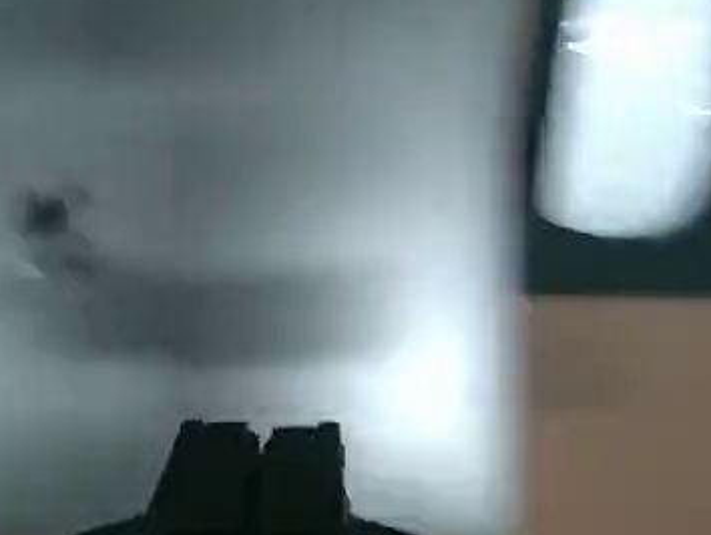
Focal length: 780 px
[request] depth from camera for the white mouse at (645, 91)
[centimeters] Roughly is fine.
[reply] It's about 30 centimeters away.
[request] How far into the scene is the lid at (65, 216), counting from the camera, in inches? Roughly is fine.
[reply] Somewhere near 10 inches.
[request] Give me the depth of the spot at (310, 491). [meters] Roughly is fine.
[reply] 0.12 meters or so.
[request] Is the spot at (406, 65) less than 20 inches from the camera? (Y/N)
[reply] Y
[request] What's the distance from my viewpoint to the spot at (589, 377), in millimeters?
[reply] Roughly 354 millimeters from the viewpoint.
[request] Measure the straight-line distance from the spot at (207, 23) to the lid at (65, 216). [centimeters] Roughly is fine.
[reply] Estimated: 8 centimeters.
